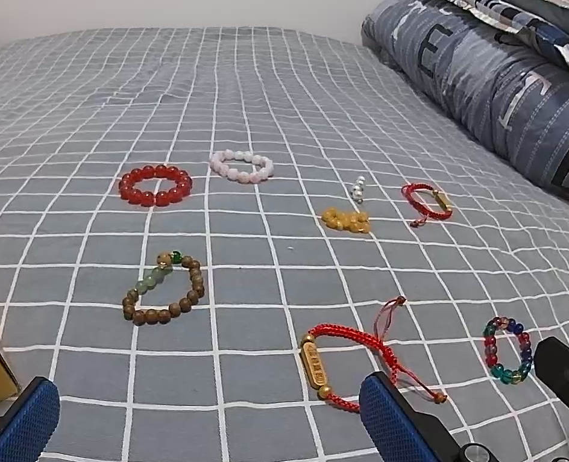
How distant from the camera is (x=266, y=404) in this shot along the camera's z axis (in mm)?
186

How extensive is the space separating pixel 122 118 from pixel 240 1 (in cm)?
79.3

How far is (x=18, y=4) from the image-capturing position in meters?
0.853

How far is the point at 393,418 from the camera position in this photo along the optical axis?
0.290 feet

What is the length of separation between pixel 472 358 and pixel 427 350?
4.4 cm

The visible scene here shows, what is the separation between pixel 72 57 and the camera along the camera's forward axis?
82.1cm

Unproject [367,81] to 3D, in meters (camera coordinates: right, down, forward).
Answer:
(0.236, -0.402, 0.929)

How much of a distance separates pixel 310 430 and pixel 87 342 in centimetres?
14.3

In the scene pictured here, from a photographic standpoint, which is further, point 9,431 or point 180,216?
point 180,216

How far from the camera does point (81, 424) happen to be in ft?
0.494

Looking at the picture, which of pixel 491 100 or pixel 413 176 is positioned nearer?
pixel 413 176

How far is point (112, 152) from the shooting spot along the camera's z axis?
0.415m

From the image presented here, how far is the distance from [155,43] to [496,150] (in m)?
0.930

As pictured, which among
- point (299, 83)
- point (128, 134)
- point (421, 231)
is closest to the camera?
point (421, 231)

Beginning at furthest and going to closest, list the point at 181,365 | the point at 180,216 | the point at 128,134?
the point at 128,134, the point at 180,216, the point at 181,365

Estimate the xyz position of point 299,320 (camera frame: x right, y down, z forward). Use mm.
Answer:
(11, 59, 242)

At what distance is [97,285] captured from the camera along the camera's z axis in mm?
232

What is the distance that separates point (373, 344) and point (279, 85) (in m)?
0.695

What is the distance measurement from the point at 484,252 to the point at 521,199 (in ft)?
0.729

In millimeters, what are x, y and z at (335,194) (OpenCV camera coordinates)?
(55, -39, 393)

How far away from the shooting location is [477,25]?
2.391 ft

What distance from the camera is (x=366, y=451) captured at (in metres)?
0.169

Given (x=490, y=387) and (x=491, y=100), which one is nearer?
(x=490, y=387)
